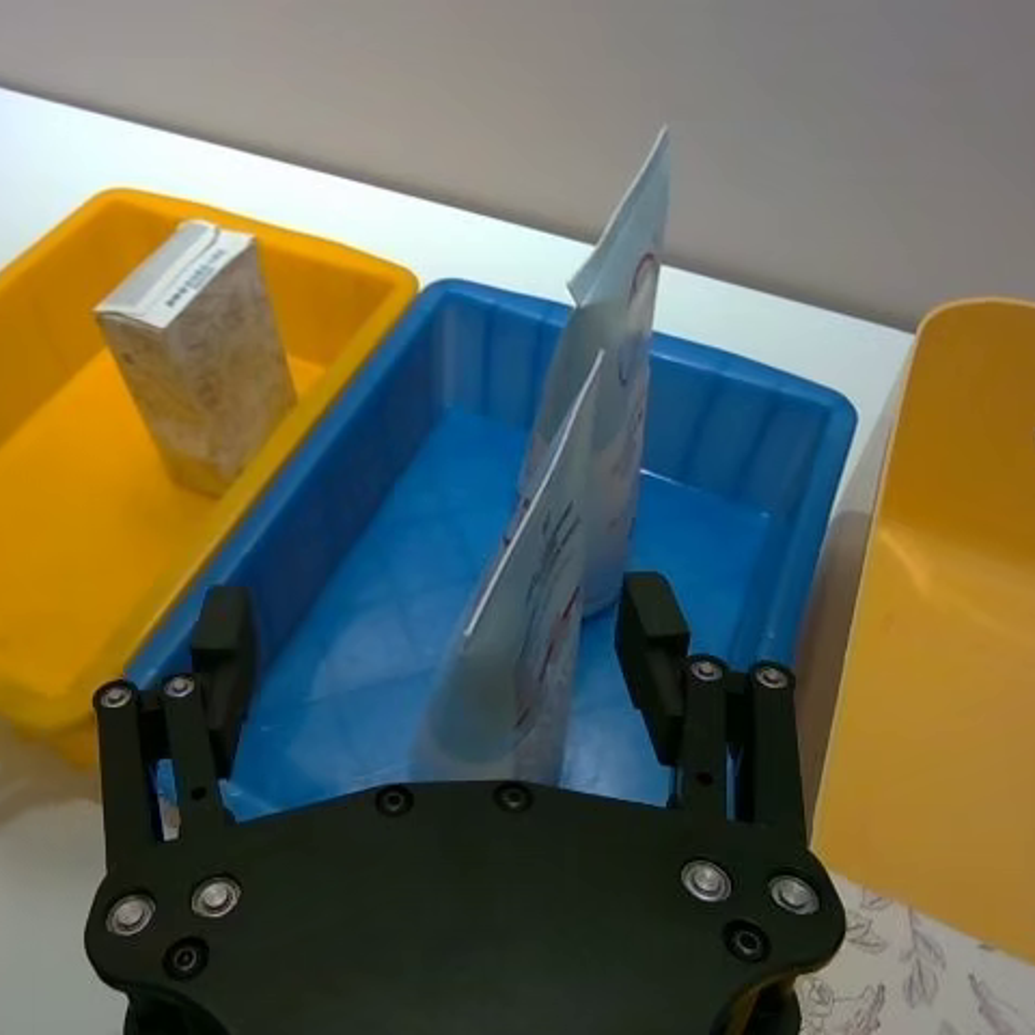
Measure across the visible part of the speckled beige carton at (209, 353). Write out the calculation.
Physical span ≈ 6.4 cm
Edge pixels: (129, 392), (277, 322)
Apparent span = √((277 - 129)² + (392 - 322)²) = 164 px
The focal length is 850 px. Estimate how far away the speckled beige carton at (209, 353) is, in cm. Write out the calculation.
Depth = focal length · physical span / apparent span = 850 · 6.4 / 164 = 33.2 cm
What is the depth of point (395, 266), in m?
0.372
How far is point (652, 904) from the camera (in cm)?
10.2
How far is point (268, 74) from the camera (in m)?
0.503
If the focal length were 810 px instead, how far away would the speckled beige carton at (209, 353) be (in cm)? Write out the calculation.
Depth = focal length · physical span / apparent span = 810 · 6.4 / 164 = 31.6 cm
